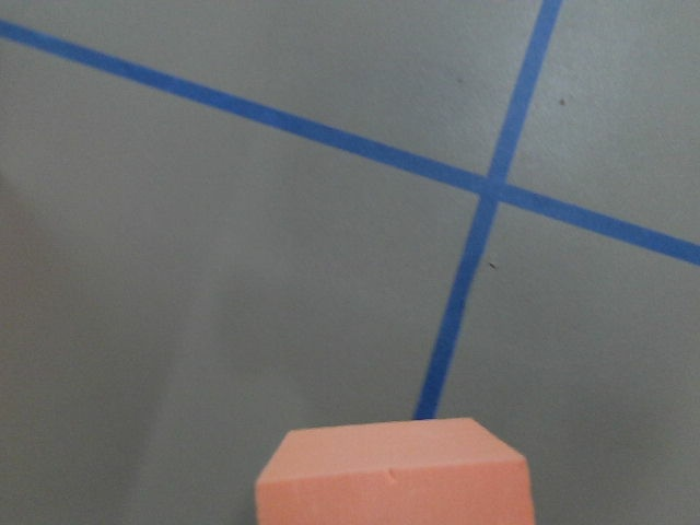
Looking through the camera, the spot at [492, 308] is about 264 millimeters away.
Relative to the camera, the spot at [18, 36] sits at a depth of 294 millimeters.
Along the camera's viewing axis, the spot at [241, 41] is 288 millimeters out.
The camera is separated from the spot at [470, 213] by 271 millimeters.
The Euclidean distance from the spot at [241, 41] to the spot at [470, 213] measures 163 millimeters.
